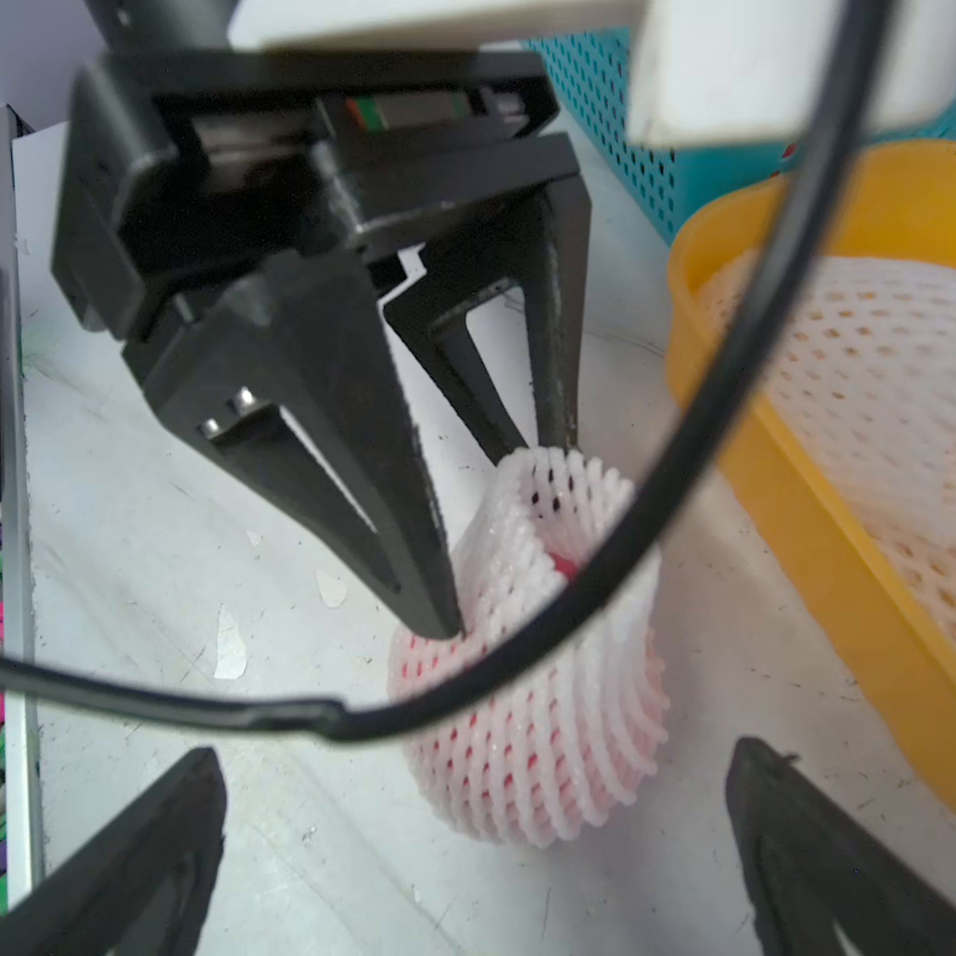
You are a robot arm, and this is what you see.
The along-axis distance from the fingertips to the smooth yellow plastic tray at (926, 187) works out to 20 cm.
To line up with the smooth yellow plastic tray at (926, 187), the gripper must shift right.
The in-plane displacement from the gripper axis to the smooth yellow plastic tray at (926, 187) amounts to 20 cm right and 9 cm up.
